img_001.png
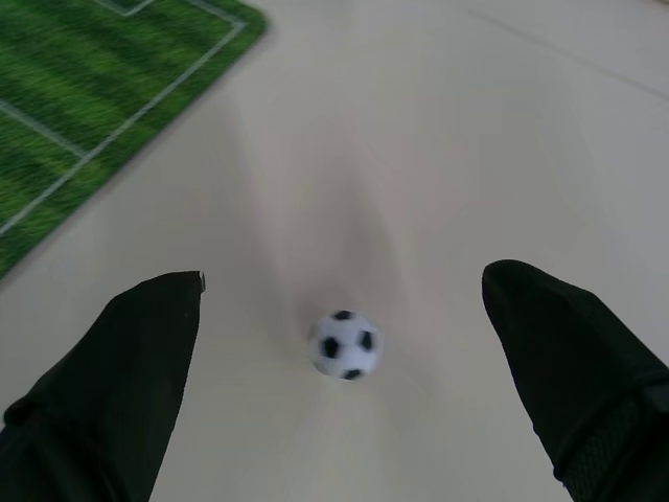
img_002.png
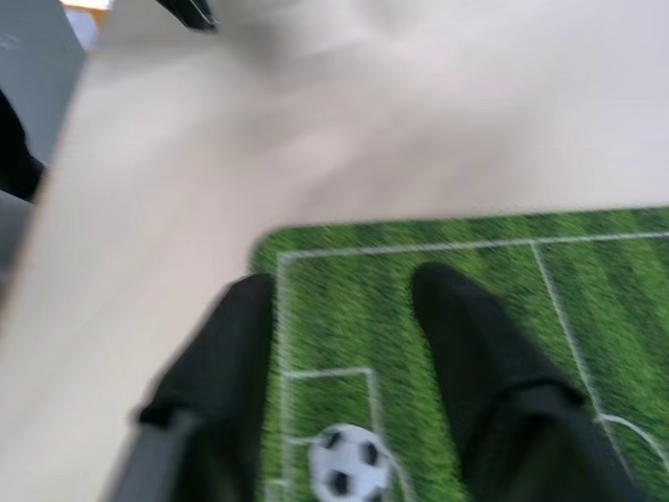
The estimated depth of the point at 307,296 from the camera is 164 millimeters.
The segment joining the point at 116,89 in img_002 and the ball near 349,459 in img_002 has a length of 208 millimeters.
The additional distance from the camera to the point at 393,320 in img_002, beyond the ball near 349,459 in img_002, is 30 millimeters.
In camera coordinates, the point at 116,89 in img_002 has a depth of 213 millimeters.
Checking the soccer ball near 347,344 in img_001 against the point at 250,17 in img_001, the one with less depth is the soccer ball near 347,344 in img_001.
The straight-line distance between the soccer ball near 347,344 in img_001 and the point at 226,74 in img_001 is 155 millimeters.
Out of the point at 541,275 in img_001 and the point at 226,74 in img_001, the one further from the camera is the point at 226,74 in img_001.
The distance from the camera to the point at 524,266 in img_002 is 174 millimeters.
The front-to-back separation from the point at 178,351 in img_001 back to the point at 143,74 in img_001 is 120 millimeters.
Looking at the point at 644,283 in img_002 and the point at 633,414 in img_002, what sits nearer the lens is the point at 633,414 in img_002.
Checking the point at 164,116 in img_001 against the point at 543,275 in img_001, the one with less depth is the point at 543,275 in img_001.
